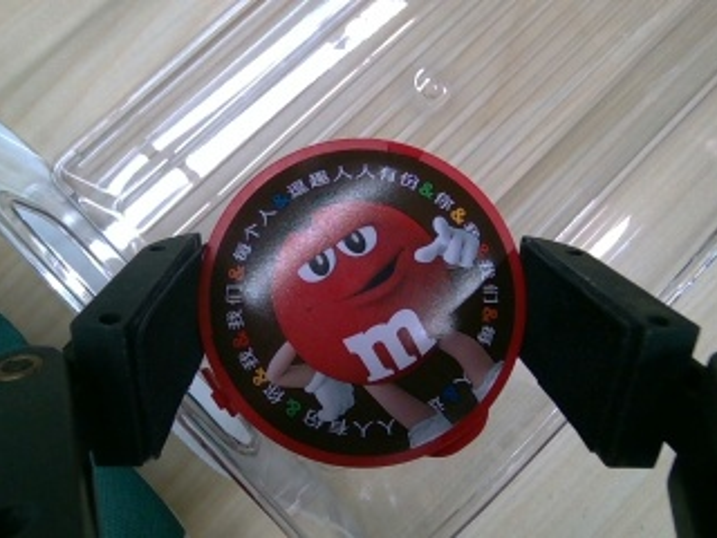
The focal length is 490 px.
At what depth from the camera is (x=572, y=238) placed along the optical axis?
193 mm

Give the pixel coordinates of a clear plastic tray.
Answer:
(572, 124)

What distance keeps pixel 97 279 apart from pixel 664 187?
220 mm

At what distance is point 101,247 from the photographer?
0.562ft

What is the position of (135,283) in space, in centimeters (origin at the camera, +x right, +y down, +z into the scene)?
(-3.5, 0.2, 7.5)

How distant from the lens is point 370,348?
0.081 m

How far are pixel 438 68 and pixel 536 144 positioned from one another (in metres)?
0.049

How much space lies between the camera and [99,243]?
17.2 cm

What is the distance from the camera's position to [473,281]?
84 millimetres

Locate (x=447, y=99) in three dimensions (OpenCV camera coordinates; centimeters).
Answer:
(3.4, -6.6, 19.3)

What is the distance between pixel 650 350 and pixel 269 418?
0.058 meters

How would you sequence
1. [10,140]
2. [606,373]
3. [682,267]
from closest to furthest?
[606,373] → [10,140] → [682,267]

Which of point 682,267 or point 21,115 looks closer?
point 21,115

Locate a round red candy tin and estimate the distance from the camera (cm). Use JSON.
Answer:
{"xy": [361, 303], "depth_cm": 8.1}

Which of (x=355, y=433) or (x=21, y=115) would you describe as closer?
(x=355, y=433)

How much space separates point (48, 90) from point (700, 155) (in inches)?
10.10

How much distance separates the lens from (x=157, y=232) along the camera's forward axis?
17.5 cm

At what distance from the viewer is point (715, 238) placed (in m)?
0.200

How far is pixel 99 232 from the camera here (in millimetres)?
172
